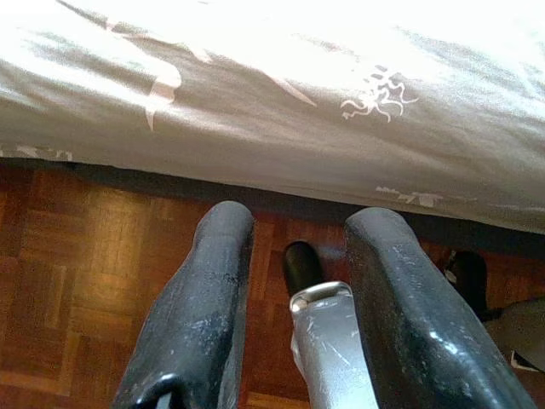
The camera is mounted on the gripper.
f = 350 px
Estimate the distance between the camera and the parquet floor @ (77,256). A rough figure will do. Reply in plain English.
Around 707 mm.
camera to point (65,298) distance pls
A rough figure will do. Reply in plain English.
About 704 mm from the camera.
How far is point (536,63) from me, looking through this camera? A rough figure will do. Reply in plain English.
228 mm.
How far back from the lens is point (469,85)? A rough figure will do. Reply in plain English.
Maybe 232 mm.
